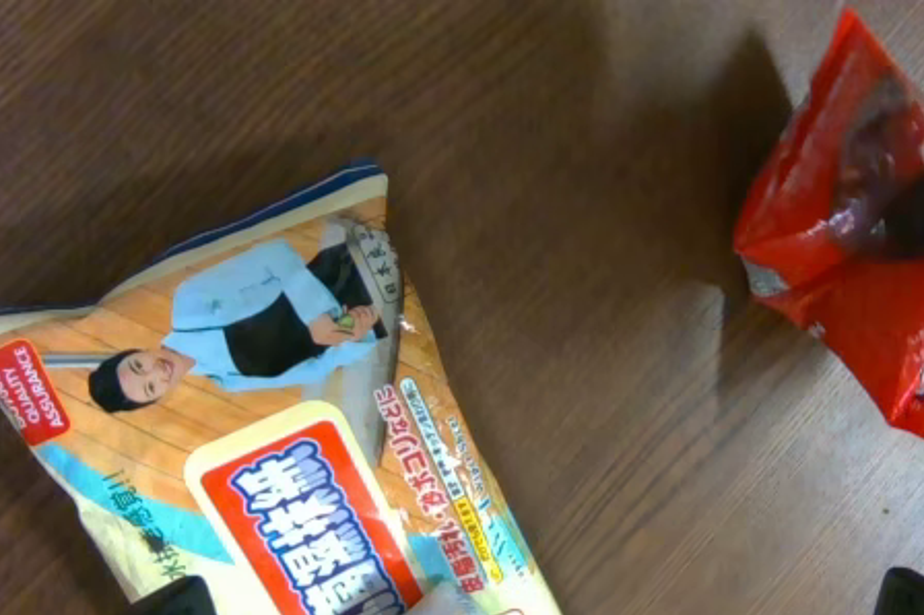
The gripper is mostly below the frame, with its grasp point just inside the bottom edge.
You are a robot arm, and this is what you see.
I want to know how far the packet located at [229, 405] is from the camera.
Answer: 19.8 centimeters
The gripper must shift which way to line up with the packet located at [229, 405], left or right?
Answer: left
